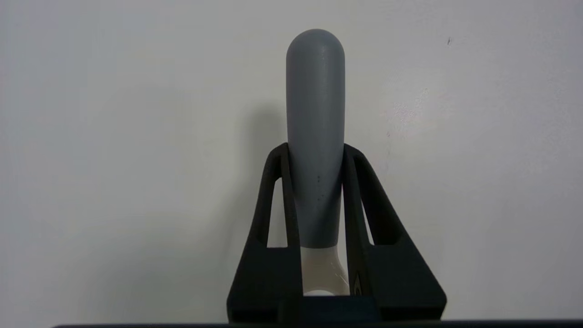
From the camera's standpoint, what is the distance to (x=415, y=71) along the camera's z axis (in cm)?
17.4

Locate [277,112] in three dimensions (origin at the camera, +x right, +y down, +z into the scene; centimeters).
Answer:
(-1.1, -3.3, 17.3)

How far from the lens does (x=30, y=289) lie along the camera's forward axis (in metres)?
0.167

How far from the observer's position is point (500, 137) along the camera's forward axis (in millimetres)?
171

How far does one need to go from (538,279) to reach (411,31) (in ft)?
0.529

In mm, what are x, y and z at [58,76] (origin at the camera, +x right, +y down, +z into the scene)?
(-144, -56, 176)

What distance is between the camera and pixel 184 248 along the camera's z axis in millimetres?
168

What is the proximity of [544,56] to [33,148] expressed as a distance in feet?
1.016

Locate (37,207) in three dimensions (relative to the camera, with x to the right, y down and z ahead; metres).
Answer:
(-0.151, 0.023, 0.170)

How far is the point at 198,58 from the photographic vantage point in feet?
0.578

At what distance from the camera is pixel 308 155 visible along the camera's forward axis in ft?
0.360

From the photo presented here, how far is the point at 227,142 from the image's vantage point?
17.3 centimetres

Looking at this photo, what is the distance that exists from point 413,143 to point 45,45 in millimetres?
229

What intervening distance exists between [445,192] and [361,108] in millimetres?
69

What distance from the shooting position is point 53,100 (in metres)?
0.175

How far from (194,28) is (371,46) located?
0.354 ft

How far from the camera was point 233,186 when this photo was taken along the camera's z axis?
17.0 centimetres

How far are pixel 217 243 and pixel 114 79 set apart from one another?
11.7 cm
